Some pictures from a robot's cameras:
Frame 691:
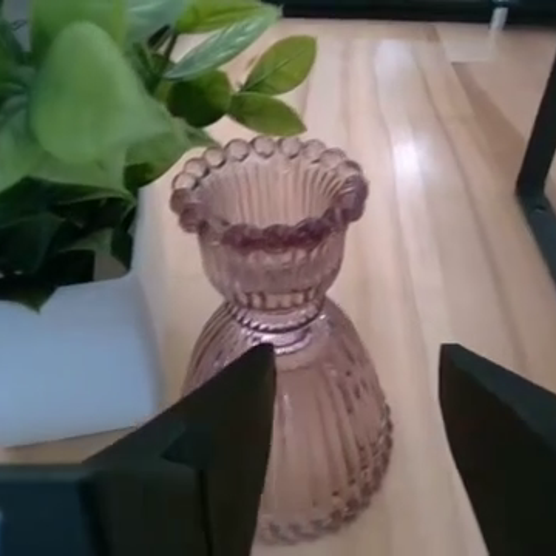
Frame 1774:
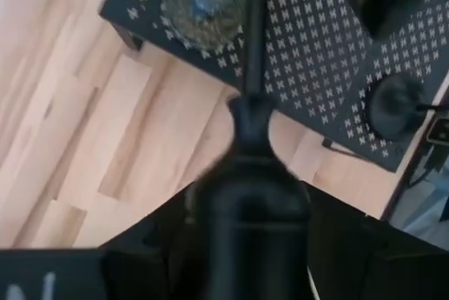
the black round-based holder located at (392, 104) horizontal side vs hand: Right.
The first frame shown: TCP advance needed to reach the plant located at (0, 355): 0.9 centimeters.
